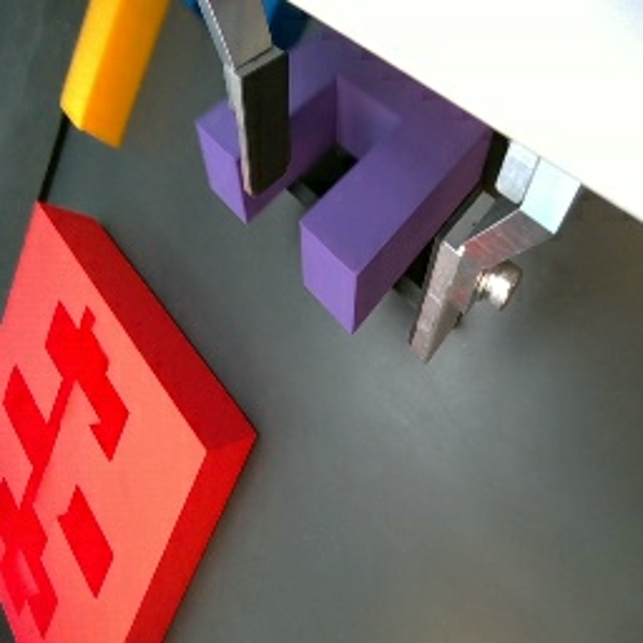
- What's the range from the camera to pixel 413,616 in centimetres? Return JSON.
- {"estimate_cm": 22.2}
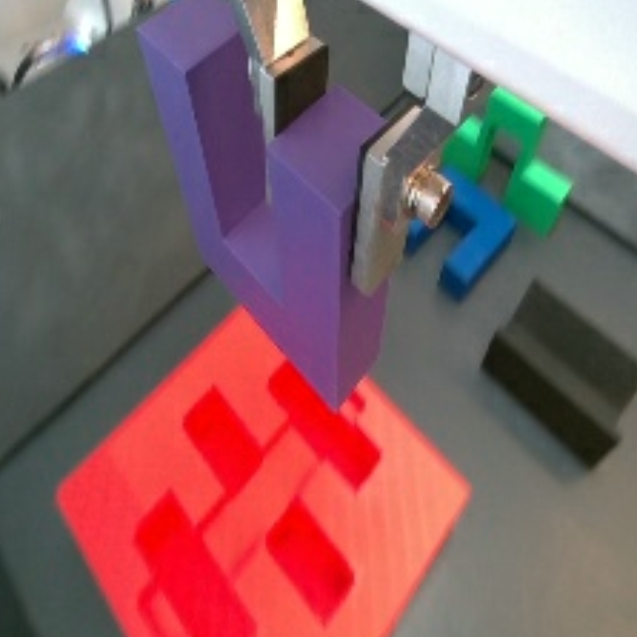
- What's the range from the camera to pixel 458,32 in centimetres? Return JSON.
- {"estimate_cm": 7.6}
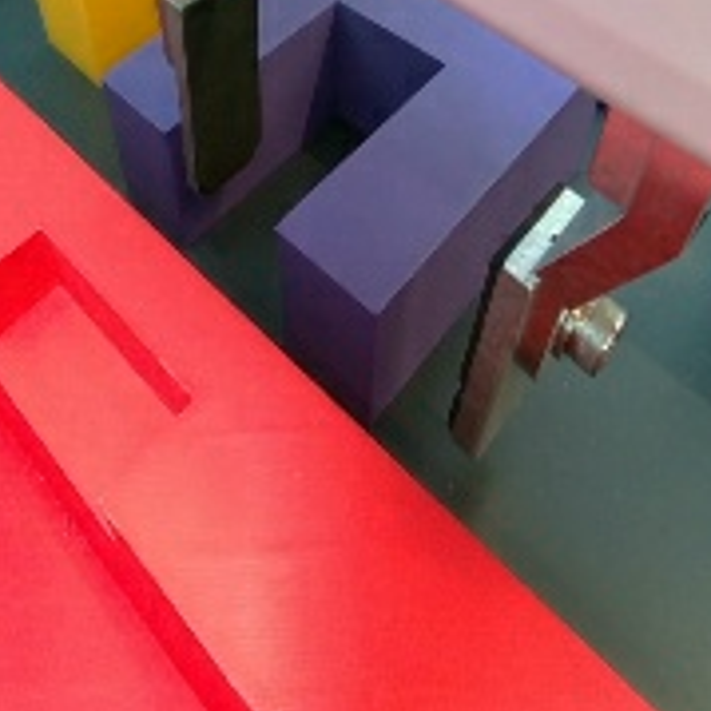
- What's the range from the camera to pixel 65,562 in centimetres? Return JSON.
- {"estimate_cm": 12.1}
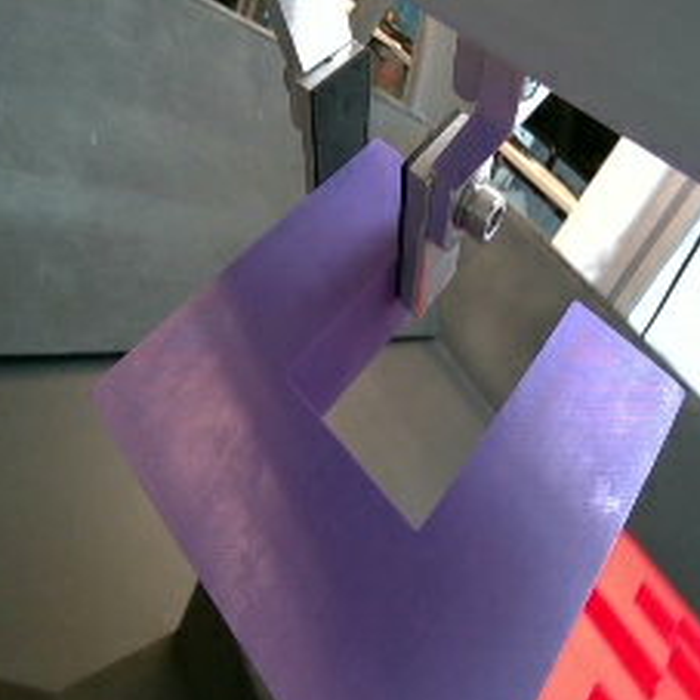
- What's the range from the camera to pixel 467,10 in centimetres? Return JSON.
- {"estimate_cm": 10.4}
